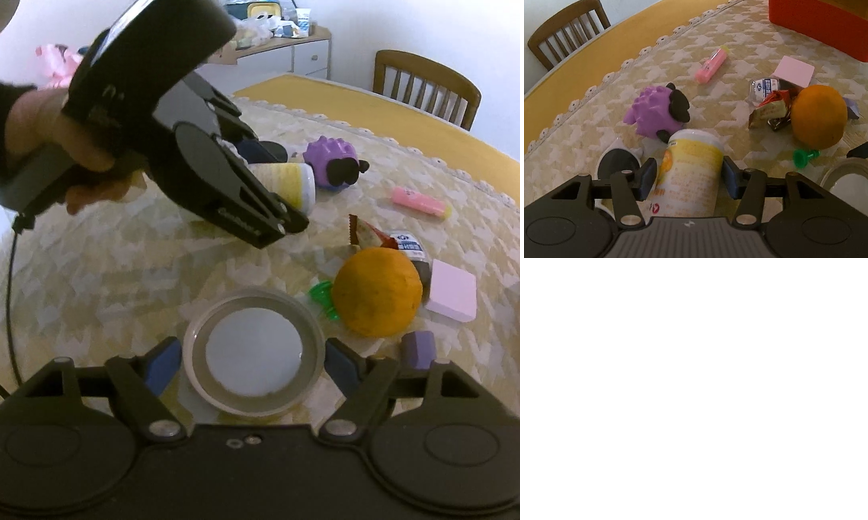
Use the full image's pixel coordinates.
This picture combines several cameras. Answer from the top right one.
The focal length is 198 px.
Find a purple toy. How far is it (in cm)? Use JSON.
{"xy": [654, 113], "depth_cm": 16.3}
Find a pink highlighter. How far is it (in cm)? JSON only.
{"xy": [712, 65], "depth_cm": 22.0}
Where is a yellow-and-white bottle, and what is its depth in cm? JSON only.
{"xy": [691, 168], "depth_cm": 11.8}
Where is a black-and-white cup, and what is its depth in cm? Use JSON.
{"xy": [620, 163], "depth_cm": 16.5}
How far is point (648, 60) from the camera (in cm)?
27.5
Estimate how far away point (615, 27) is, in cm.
38.3
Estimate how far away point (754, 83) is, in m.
0.19
